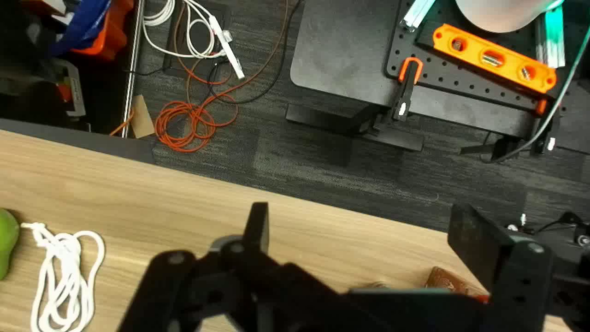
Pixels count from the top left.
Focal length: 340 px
closest to cam between the spot at <549, 101> and the red-lidded jar near <451, 279>?
The red-lidded jar near <451, 279>.
distance from camera to the spot at <33, 186>? Roughly is fine.
44 centimeters.
What's the as-the-crow-flies distance from the red-lidded jar near <451, 279> to the spot at <48, 156>? Roughly is fine.
54 centimeters.
Camera-wise, the spot at <146, 24> or the spot at <453, 55>, which is closer?
The spot at <453, 55>.
What depth does the camera see the spot at <290, 35> at? Roughly is fine.
155 centimeters.
